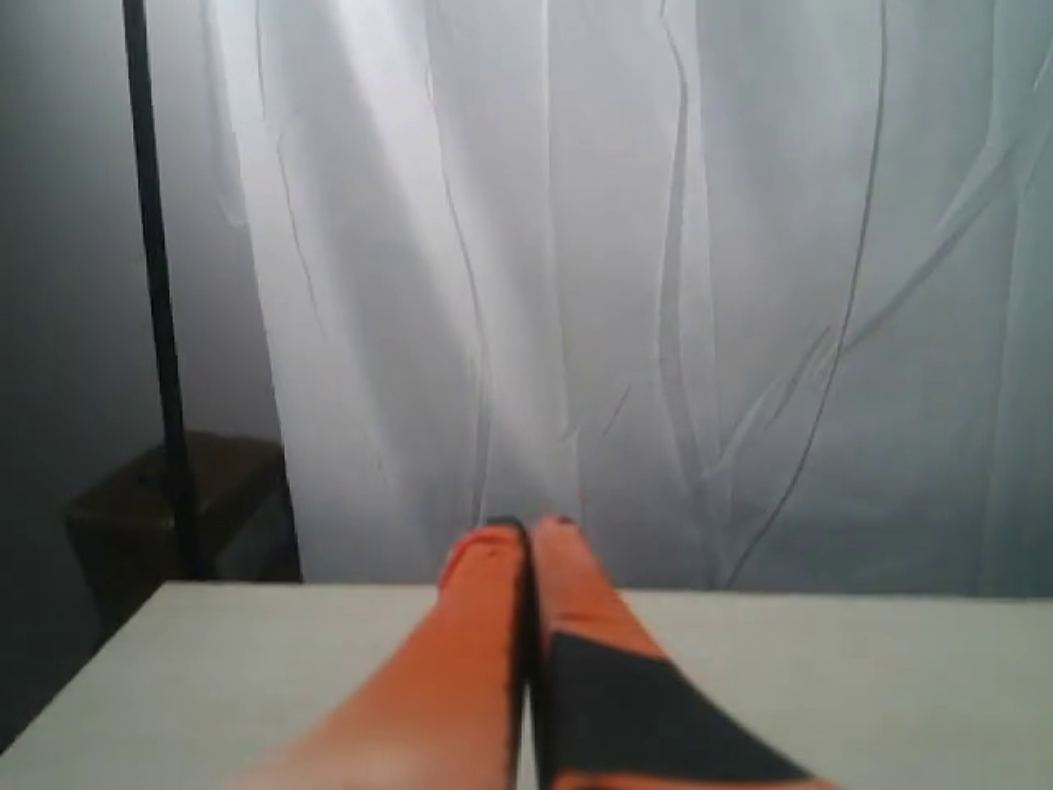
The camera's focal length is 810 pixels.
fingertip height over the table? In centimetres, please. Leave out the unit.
35.3
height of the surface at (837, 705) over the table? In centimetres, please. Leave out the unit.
0.0
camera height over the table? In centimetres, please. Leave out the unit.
41.9
